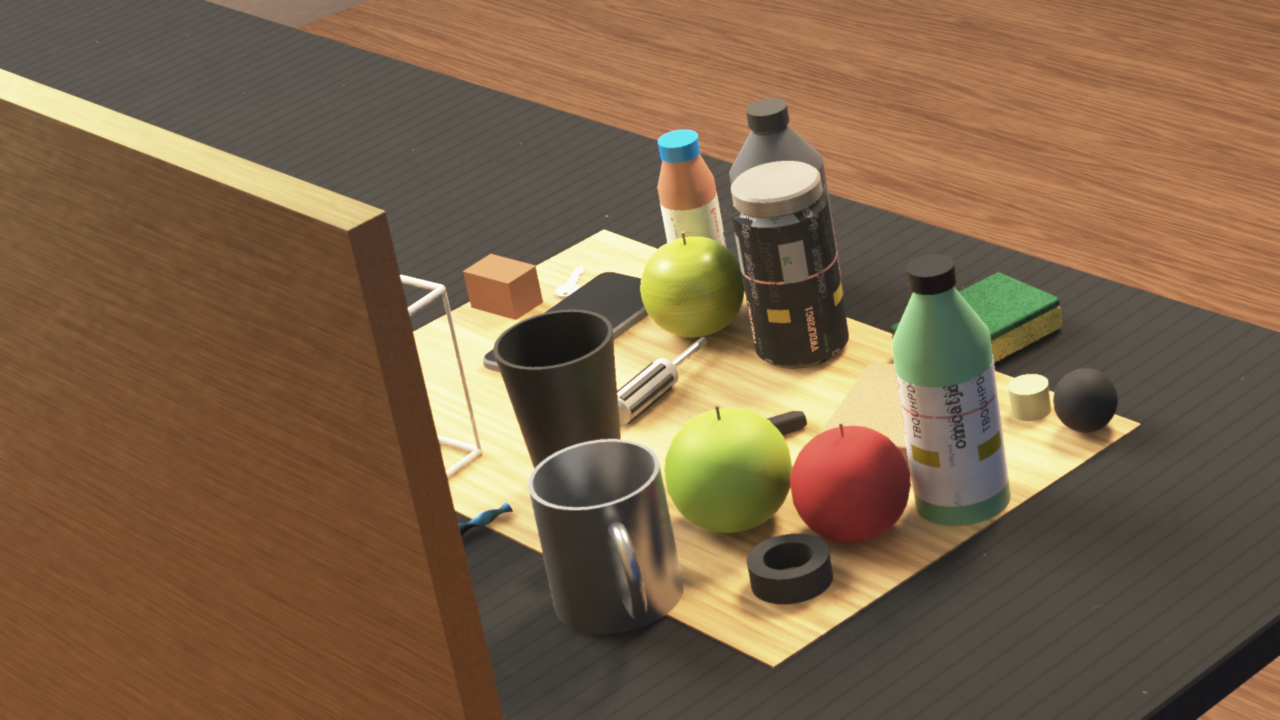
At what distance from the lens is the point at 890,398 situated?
2.068 meters

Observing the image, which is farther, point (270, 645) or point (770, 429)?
point (770, 429)

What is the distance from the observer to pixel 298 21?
4.789 metres

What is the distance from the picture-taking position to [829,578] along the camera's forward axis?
1.914m

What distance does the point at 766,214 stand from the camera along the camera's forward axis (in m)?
2.110

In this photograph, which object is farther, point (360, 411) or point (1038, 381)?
point (1038, 381)

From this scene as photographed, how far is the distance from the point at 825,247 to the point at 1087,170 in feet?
5.888

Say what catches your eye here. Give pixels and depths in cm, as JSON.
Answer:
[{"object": "key", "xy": [570, 284], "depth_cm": 234.4}, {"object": "ball", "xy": [1085, 400], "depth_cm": 199.9}]

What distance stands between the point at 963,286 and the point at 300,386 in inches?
38.44

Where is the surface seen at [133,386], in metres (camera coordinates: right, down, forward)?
(-0.248, 0.013, 1.484)

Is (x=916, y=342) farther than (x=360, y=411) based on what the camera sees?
Yes

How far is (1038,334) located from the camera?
214.3cm

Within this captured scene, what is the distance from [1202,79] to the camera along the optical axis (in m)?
4.046

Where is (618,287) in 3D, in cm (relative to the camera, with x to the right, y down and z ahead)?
(-1.6, -5.5, 231.3)

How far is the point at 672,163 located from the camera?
2.255 metres

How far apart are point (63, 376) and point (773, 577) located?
1.753ft

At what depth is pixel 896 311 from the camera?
2224mm

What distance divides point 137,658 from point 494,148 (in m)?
1.040
